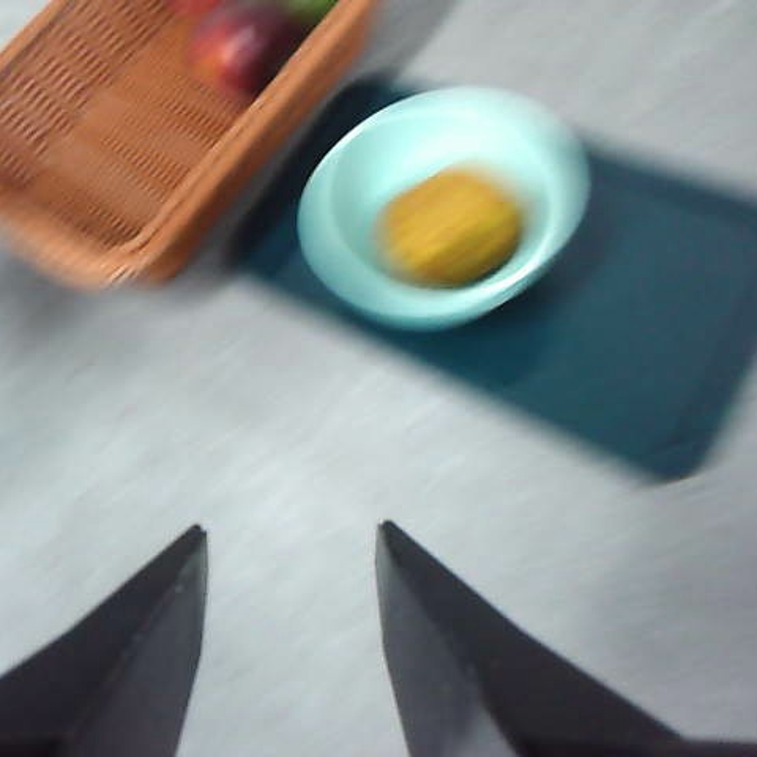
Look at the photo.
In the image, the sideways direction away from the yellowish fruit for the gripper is left.
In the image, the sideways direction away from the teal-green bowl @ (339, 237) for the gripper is left.
